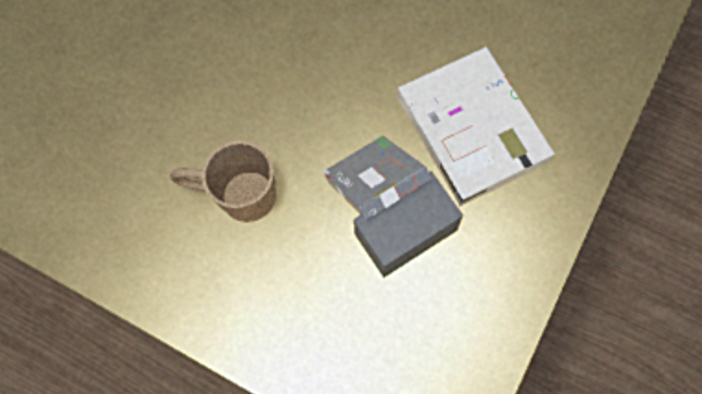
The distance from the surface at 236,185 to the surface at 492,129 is 29 cm.
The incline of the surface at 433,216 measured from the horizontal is 0°.
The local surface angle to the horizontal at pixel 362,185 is 43°.
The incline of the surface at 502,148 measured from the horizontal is 0°.
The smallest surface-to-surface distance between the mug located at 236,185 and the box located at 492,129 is 17 cm.
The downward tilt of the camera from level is 72°.
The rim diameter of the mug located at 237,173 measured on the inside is 6 cm.
